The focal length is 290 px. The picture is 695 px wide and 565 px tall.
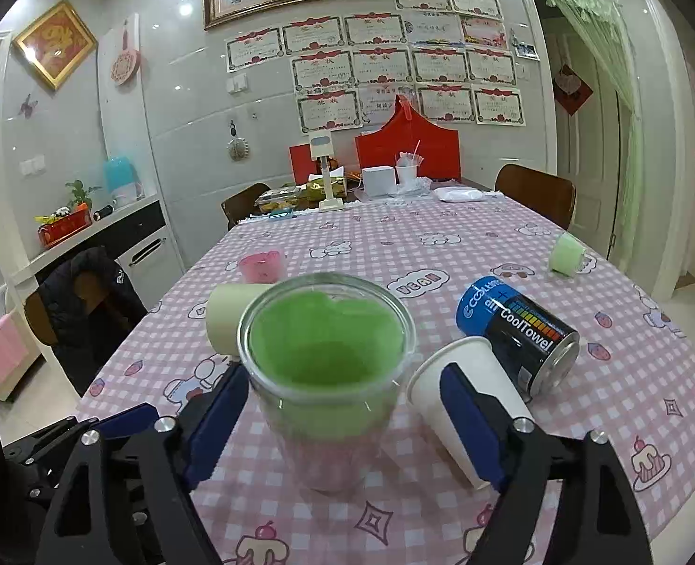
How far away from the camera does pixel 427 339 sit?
294 millimetres

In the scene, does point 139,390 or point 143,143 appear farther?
point 143,143

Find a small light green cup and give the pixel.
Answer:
[566, 254]

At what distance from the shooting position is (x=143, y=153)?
1.177 m

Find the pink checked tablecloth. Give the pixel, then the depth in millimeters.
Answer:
[439, 501], 145 millimeters

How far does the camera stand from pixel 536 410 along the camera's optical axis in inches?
7.45

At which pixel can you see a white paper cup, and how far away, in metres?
(432, 391), 0.174 metres

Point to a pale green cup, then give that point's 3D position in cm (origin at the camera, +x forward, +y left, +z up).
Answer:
[227,317], at (26.4, 11.6, -3.4)

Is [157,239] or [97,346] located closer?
[97,346]

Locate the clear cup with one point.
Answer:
(326, 374)

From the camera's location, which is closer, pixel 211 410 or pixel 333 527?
pixel 211 410

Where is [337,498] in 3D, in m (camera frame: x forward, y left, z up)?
(0.158, 0.006, -0.146)

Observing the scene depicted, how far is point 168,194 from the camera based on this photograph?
131.8cm

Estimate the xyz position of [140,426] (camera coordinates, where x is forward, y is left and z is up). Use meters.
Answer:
(0.138, 0.136, -0.094)

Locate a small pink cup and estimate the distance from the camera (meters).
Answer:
(262, 266), 0.360 meters

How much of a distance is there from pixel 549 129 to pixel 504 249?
1.274m

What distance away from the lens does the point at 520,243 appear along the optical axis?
0.474 meters

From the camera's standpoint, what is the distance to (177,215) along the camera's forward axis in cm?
137.3

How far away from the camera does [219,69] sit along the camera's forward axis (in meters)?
1.021

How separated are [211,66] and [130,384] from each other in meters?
1.445

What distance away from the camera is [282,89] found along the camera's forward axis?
1.095 metres

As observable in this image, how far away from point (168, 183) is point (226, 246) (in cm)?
101.0

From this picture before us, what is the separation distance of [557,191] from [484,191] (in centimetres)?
25.5
